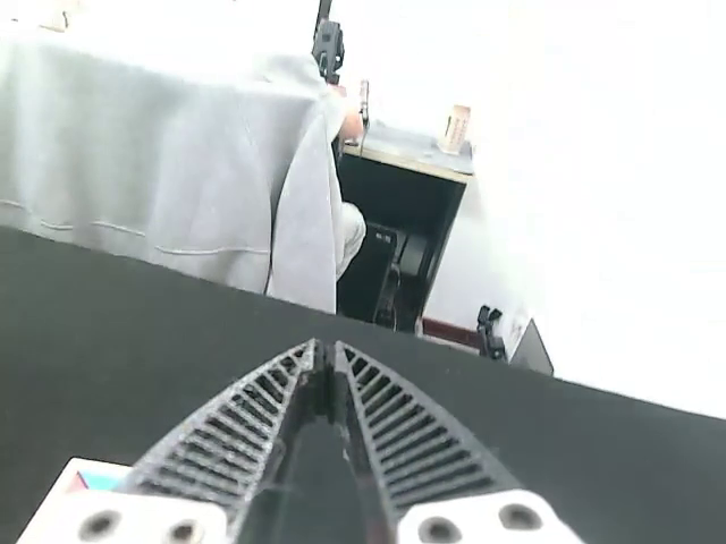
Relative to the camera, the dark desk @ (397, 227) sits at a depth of 203.5 centimeters.
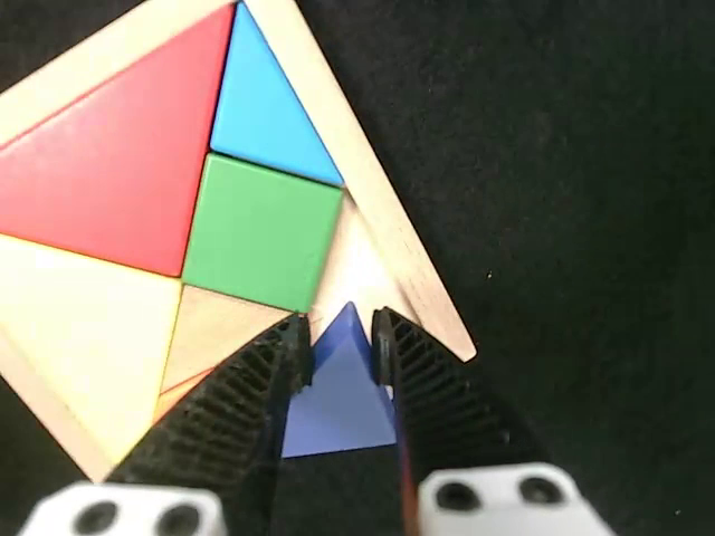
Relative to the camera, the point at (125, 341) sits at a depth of 15.0 centimeters.
